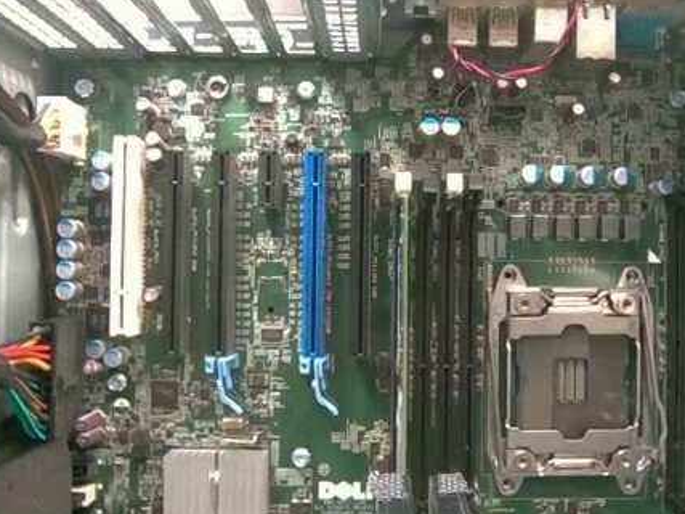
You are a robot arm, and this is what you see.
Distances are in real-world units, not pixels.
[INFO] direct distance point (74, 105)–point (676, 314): 28.3 centimeters
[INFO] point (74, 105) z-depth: 28.0 centimeters
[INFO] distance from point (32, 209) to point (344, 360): 15.3 centimeters
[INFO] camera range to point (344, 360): 28.6 centimeters
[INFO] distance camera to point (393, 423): 28.4 centimeters
